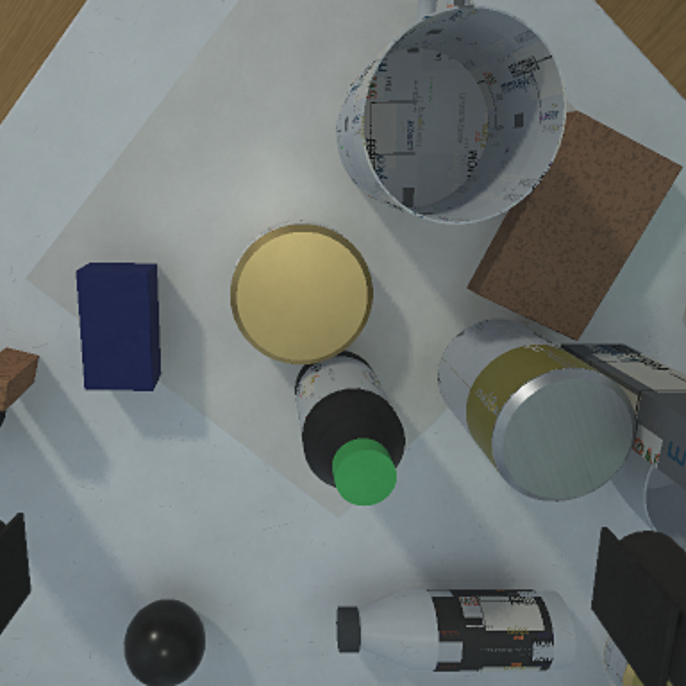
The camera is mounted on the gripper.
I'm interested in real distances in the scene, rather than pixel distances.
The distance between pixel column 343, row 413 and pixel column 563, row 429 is 11cm.
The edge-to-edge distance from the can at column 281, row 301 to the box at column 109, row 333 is 5cm.
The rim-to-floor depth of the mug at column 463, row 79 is 10cm.
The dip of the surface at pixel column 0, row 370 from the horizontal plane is 89°.
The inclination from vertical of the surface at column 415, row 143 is 90°.
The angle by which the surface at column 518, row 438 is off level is 0°.
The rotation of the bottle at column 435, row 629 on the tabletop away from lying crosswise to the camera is 3°.
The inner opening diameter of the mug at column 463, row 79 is 9cm.
